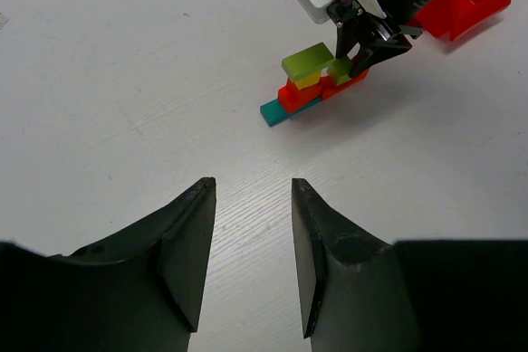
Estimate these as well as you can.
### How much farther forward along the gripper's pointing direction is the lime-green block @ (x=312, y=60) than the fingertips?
22.0 cm

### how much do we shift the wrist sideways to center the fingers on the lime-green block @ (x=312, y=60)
5.3 cm to the right

